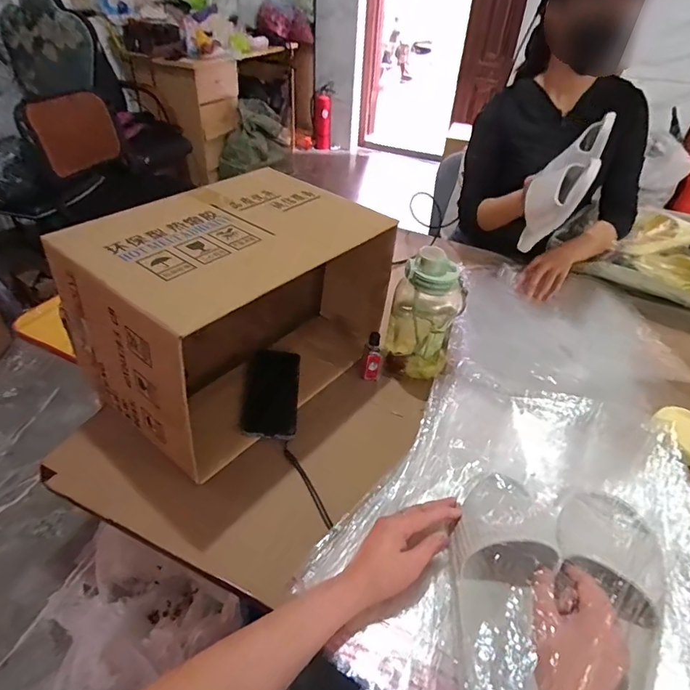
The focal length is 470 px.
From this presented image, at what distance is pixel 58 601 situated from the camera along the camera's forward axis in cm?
104.5

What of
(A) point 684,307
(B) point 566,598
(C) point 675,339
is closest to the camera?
(B) point 566,598

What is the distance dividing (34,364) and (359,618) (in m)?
1.789

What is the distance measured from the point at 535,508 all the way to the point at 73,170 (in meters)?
1.969

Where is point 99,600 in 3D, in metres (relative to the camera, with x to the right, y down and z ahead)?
(-0.543, 0.566, 1.016)

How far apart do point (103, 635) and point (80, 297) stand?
2.577 feet

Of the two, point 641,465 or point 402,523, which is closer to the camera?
point 402,523

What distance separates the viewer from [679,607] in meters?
0.493

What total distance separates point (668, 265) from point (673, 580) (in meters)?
0.927

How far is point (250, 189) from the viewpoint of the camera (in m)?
0.711

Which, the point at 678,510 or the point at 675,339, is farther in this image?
the point at 675,339

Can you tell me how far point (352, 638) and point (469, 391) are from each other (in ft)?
1.166

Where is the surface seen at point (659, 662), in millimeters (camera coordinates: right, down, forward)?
(310, 313, 463)

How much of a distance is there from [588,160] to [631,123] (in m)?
0.345

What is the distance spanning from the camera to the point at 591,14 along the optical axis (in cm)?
97.6

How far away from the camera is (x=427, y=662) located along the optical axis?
45.3cm

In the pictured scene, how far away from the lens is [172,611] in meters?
1.038

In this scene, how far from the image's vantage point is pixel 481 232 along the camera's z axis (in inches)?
47.42

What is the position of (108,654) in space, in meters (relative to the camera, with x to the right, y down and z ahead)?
(-0.468, 0.613, 0.906)

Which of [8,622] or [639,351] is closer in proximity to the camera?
[639,351]

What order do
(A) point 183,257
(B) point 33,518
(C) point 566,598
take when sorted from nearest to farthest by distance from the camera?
1. (C) point 566,598
2. (A) point 183,257
3. (B) point 33,518

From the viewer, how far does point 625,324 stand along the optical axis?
95.3cm

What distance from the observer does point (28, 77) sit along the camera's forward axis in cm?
169.9
